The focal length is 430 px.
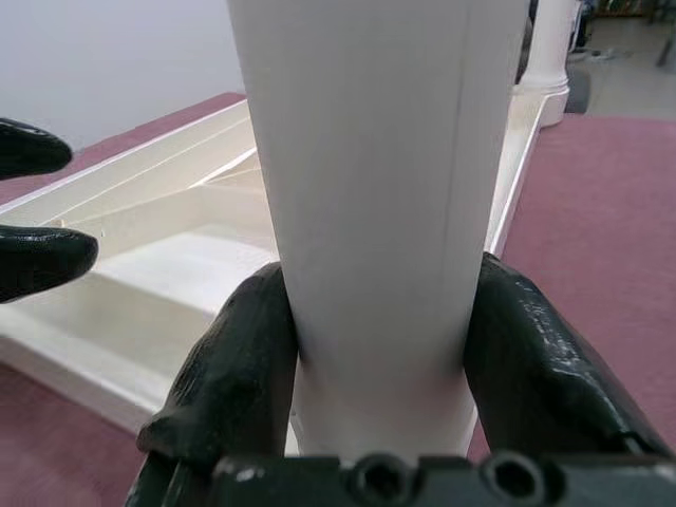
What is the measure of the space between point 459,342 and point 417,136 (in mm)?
41

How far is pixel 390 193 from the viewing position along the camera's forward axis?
5.9 cm

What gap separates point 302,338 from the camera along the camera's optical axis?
0.264 ft

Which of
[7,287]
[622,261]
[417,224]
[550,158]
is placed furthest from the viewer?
[550,158]

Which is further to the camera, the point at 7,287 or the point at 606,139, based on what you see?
the point at 606,139

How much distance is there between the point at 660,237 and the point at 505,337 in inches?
11.52

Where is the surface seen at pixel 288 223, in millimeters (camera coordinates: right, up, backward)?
(-8, 4, -67)

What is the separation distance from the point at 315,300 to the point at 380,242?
0.02 m

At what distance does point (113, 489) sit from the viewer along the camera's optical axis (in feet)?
0.54

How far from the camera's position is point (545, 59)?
1.438 feet

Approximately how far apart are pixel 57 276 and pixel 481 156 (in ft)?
0.54

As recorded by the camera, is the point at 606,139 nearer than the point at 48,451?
No

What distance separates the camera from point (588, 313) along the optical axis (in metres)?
0.23

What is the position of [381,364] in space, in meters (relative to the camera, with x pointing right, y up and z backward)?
(0.007, -0.020, -0.075)

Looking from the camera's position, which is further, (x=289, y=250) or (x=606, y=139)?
(x=606, y=139)

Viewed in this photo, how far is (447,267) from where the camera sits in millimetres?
66

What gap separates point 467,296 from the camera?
73 millimetres

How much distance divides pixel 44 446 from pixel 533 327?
210mm

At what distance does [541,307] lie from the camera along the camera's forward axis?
0.07 meters

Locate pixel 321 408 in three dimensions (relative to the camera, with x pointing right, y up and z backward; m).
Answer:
(-0.004, -0.033, -0.089)

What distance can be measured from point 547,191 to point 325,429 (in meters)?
0.33

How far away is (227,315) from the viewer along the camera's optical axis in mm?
73

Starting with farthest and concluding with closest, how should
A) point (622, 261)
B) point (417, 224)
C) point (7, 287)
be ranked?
point (622, 261) > point (7, 287) > point (417, 224)
